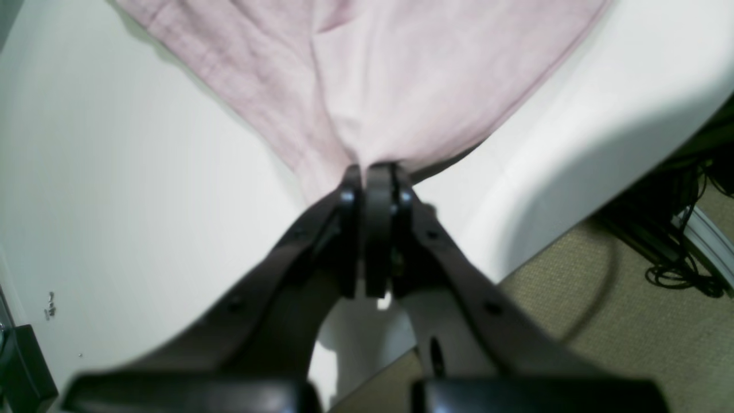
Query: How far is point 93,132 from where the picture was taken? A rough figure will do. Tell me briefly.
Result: 265 millimeters.
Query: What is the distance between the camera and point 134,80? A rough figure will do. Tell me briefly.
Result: 245 millimeters.
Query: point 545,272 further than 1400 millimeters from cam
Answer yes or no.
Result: No
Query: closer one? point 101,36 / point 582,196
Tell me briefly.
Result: Point 582,196.
